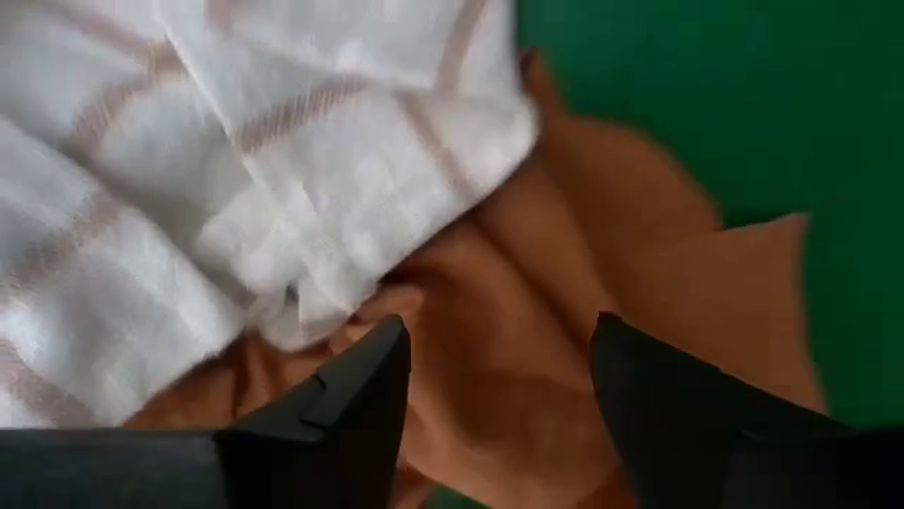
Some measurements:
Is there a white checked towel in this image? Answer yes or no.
Yes.
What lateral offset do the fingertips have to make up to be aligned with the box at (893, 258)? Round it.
The camera can't see the box from here.
